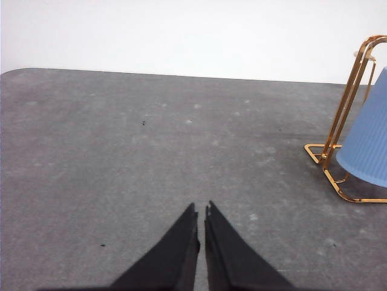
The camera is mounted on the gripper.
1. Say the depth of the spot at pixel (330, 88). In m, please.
0.702 meters
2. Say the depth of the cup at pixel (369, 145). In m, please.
0.287 meters
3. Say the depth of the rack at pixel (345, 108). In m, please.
0.338 meters
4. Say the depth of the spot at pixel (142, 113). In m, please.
0.495 meters
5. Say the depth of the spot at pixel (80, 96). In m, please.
0.544 meters
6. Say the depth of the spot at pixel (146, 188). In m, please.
0.321 meters
